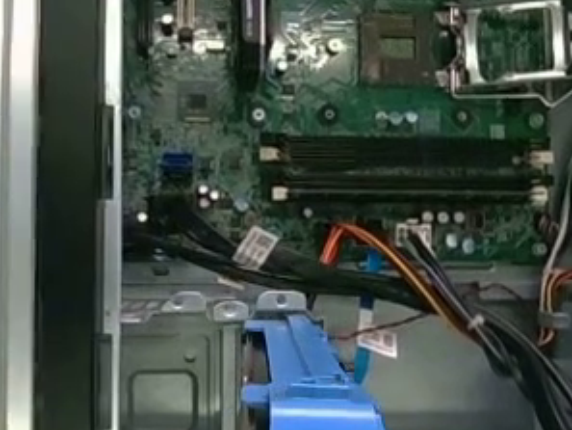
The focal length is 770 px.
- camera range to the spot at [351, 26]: 0.42 m.
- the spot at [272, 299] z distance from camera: 0.27 m.
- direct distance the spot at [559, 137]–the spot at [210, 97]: 0.20 m.
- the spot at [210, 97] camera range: 0.41 m.
